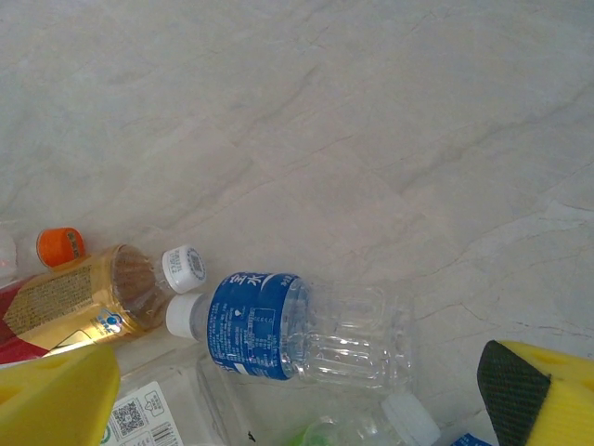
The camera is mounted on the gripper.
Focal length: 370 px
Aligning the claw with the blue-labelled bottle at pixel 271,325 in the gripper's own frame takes 1.4 cm left and 6.8 cm down.
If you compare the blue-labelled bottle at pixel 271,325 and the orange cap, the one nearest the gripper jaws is the blue-labelled bottle.
